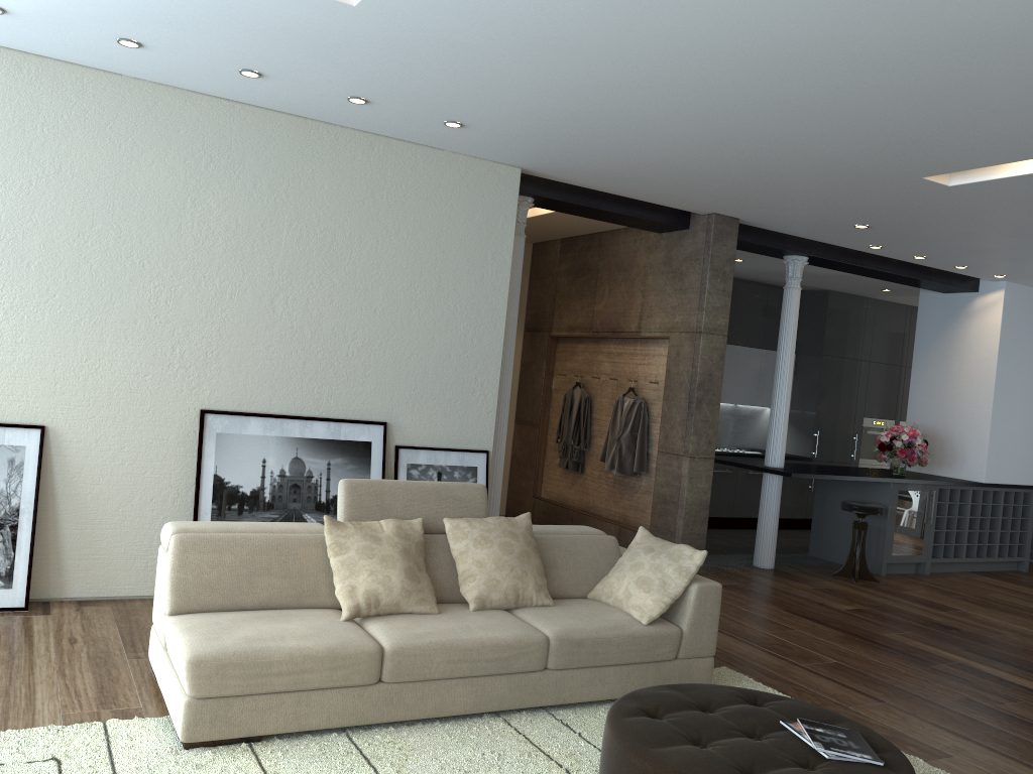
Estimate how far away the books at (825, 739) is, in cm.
309.6
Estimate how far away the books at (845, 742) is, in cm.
309.3
